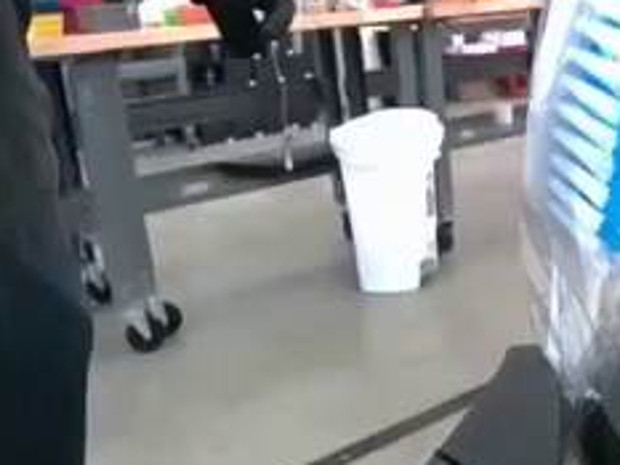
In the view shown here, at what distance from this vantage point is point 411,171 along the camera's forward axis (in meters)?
2.897

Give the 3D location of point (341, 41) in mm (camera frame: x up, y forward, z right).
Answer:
(764, 3494, 138)

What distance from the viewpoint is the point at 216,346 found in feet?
9.094

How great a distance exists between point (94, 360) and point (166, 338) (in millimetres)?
219

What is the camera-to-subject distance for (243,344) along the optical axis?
9.072 ft

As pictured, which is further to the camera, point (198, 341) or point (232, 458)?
point (198, 341)

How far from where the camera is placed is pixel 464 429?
7.9 centimetres

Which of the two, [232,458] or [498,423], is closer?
[498,423]

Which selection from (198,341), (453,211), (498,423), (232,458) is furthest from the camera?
(453,211)

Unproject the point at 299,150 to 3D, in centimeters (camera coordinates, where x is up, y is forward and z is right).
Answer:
(29.4, 315.9, -2.5)

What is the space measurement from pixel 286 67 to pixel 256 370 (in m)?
1.473

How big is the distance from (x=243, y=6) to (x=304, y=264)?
285.4cm

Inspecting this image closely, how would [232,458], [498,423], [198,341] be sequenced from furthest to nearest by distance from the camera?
1. [198,341]
2. [232,458]
3. [498,423]

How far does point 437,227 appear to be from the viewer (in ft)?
10.557

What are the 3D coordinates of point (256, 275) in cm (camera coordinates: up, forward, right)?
(-16.2, 339.5, -18.6)

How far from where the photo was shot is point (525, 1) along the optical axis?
126.30 inches

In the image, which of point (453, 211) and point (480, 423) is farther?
point (453, 211)

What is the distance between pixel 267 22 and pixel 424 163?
232.9 centimetres

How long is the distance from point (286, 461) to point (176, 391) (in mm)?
556

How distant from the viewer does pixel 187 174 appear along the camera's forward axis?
3345 millimetres

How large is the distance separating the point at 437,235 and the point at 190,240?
3.951 feet

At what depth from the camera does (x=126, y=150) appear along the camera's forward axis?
9.207ft

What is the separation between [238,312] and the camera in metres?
3.039
